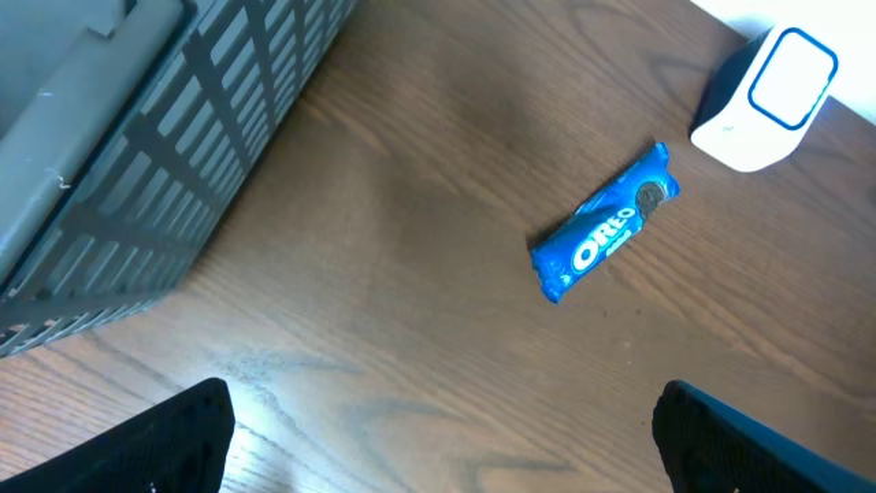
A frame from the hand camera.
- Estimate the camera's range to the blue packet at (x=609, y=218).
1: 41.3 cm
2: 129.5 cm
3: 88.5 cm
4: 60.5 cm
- 1: 41.3 cm
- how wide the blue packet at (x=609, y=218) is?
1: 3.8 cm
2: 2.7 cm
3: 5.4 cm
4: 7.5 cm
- 3: 5.4 cm
